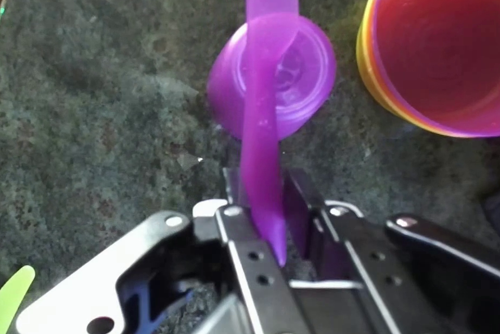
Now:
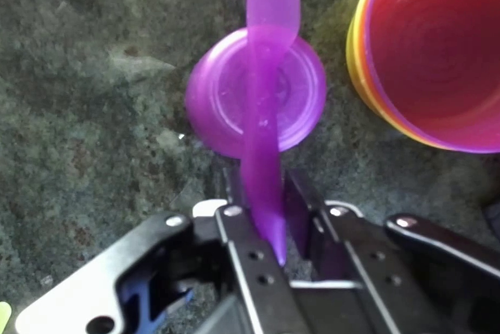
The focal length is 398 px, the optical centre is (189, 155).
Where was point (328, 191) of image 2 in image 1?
[336, 178]
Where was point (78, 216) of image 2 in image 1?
[103, 189]
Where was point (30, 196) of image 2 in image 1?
[60, 168]
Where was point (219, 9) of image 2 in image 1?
[242, 7]
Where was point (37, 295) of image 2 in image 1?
[60, 261]
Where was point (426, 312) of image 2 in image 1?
on the gripper
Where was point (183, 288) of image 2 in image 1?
on the gripper
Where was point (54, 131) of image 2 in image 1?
[86, 110]
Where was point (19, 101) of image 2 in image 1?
[57, 81]
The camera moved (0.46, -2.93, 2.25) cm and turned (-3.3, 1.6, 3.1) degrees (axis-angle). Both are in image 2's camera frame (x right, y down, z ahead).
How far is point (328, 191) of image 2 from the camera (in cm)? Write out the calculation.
Match in image 1: (336, 178)
Lens distortion: small
Corrected for the turn = (336, 178) rotated by (3.3, -1.6, -3.1) degrees = (324, 147)
Shift in y = 147 − 191 = -44 px
Pixels from centre = 147 − 155 = -8 px
Depth = (focal length × move down − pixels from centre × move ahead) / shift = (398 × (-2.93) − (-8) × 2.25) / (-44) = (-1166.14 − (-18)) / (-44) = -1148.14 / (-44) = 26.1 cm
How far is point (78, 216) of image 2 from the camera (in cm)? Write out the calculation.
Match in image 1: (103, 189)
Lens distortion: small
Corrected for the turn = (103, 189) rotated by (3.3, -1.6, -3.1) degrees = (93, 171)
Shift in y = 171 − 216 = -45 px
Pixels from centre = 171 − 155 = 16 px
Depth = (focal length × move down − pixels from centre × move ahead) / shift = (398 × (-2.93) − 16 × 2.25) / (-45) = (-1166.14 − 36) / (-45) = -1202.14 / (-45) = 26.7 cm
